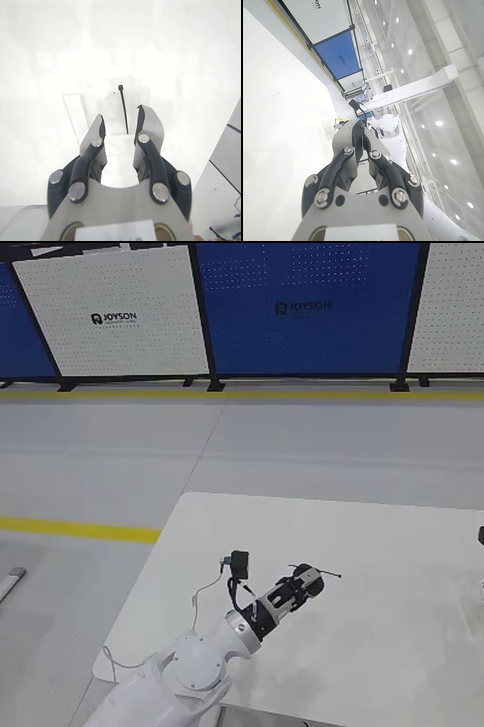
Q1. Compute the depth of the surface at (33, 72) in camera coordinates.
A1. 5.6 inches

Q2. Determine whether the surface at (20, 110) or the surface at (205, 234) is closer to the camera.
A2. the surface at (20, 110)

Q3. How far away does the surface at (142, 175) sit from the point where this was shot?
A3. 3.0 inches

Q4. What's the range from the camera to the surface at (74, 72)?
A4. 5.6 inches

